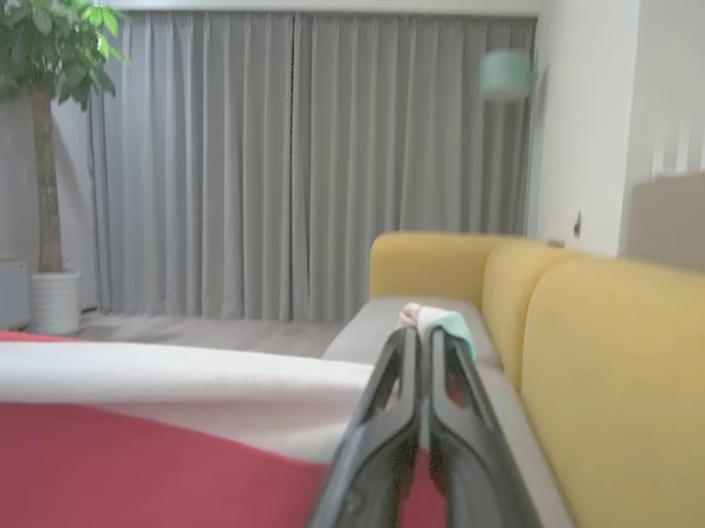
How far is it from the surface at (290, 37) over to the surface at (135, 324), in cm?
About 209.6 cm
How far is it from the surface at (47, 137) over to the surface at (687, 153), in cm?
About 316.6 cm
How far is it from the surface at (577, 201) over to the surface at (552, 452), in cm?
About 139.8 cm
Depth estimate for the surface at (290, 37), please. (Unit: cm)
About 359.8 cm
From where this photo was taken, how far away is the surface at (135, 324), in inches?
About 138.7 in
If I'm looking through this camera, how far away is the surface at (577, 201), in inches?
About 81.5 in
